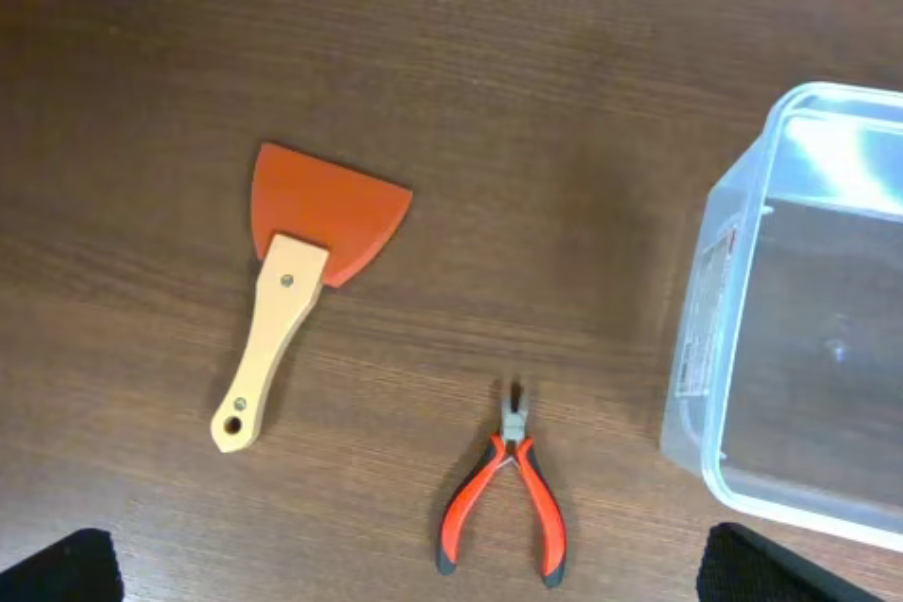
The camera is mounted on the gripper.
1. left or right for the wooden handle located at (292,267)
Left
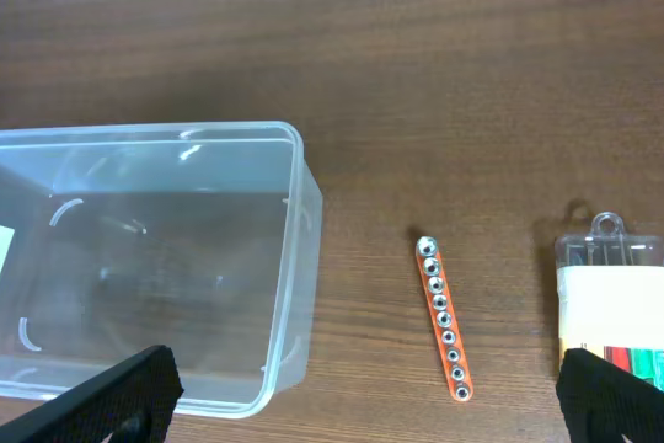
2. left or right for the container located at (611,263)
Right
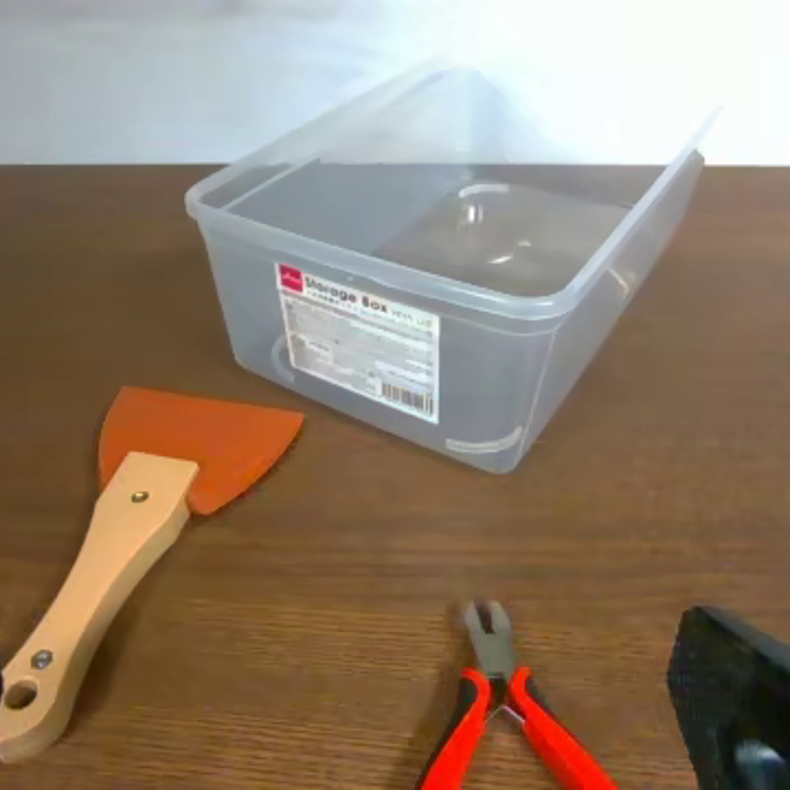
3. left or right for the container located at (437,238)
Right
